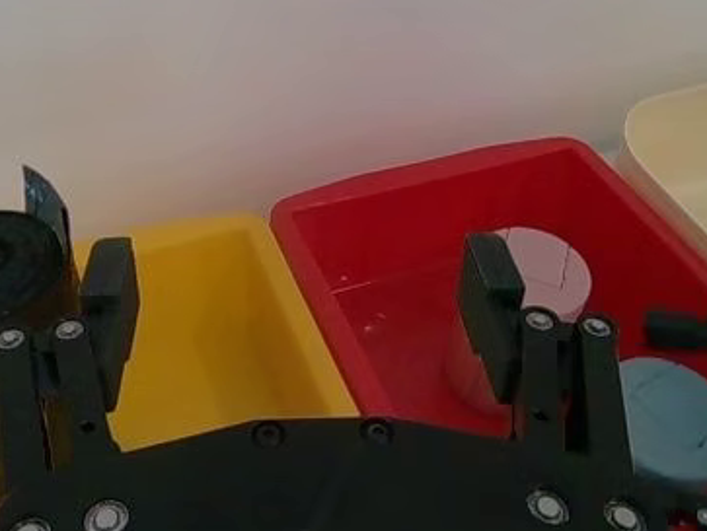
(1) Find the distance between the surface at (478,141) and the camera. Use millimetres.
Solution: It's 499 millimetres away.
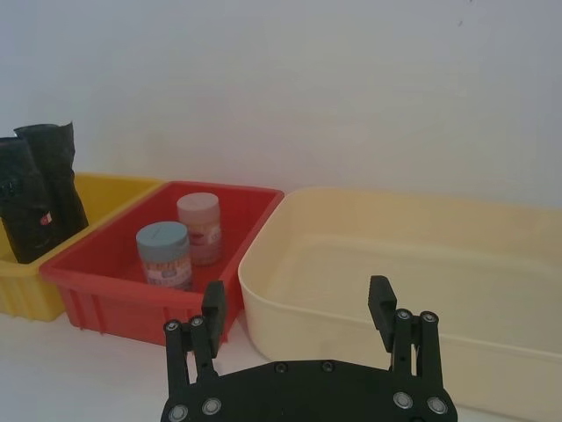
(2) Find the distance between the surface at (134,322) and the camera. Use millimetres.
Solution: It's 317 millimetres away.
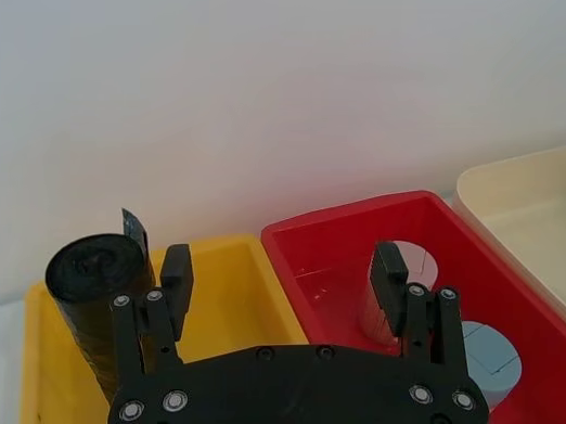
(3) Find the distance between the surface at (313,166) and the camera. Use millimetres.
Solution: It's 442 millimetres away.
